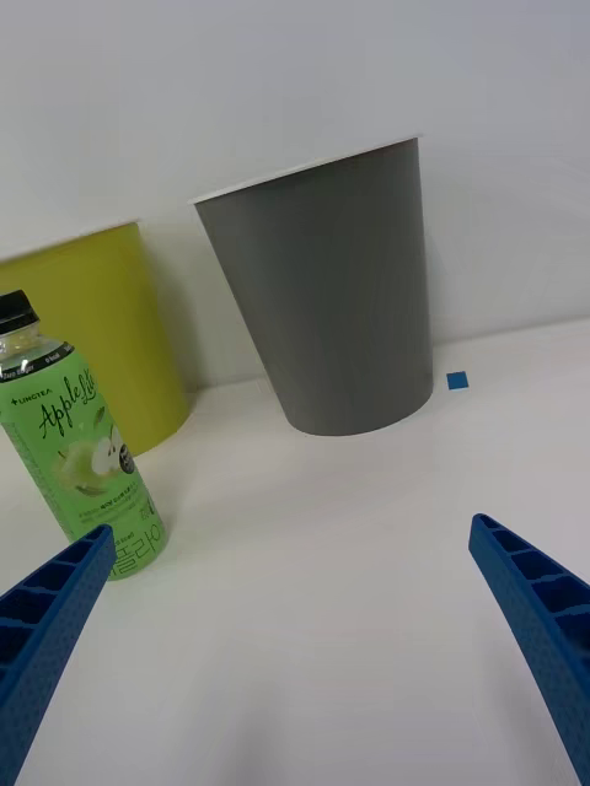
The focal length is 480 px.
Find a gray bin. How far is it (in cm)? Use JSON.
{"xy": [332, 285], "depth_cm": 38.0}
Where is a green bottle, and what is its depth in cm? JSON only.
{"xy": [48, 402], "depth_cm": 28.9}
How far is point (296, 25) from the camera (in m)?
0.457
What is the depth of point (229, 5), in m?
0.458
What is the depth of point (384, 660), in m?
0.240
